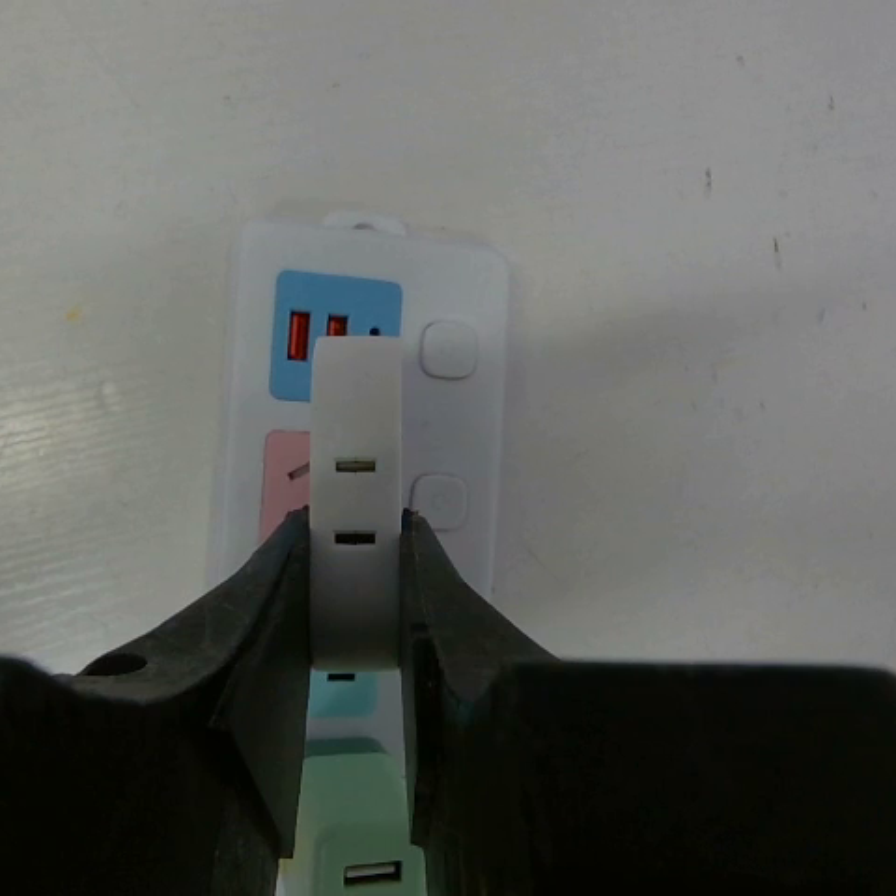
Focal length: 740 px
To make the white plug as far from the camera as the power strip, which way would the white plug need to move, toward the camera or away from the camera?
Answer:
Away from the camera.
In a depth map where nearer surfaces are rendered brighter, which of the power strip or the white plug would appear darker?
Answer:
The power strip.
